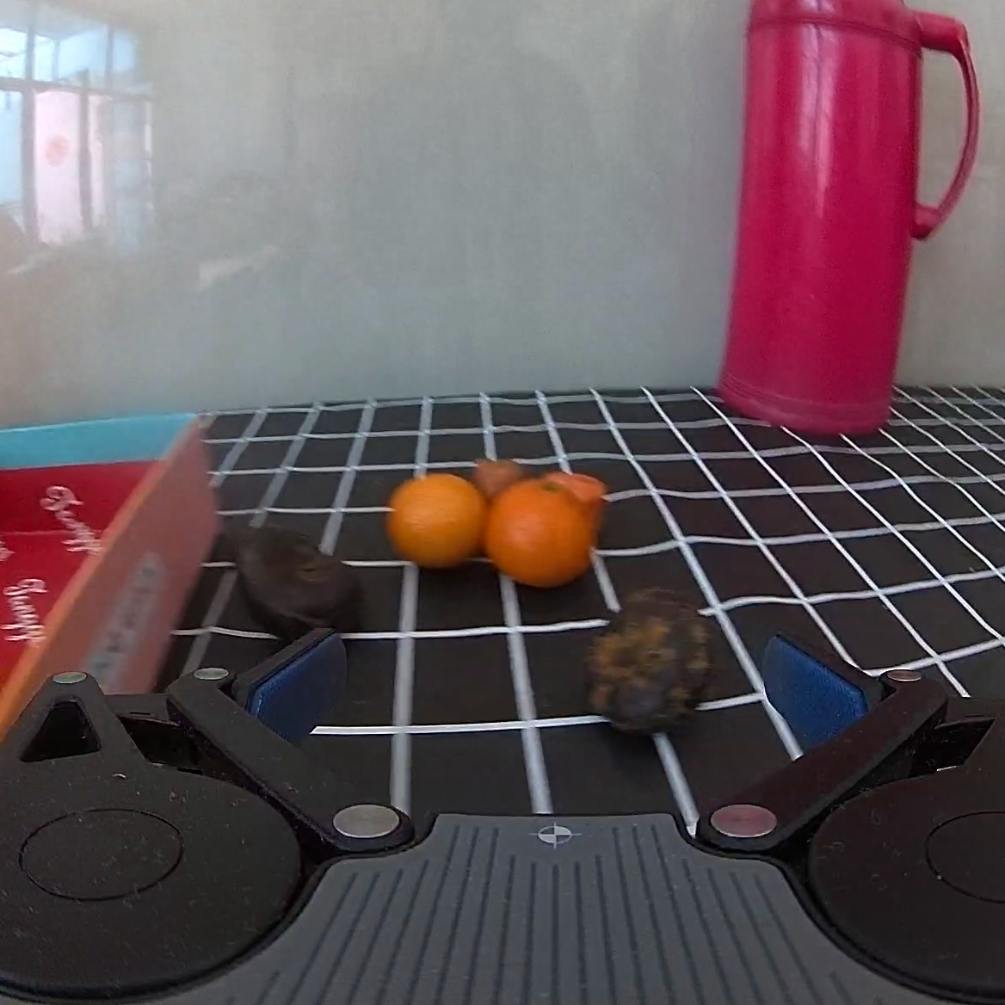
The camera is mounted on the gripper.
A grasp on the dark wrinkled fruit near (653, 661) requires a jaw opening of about four centimetres.
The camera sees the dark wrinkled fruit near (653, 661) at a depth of eighteen centimetres.
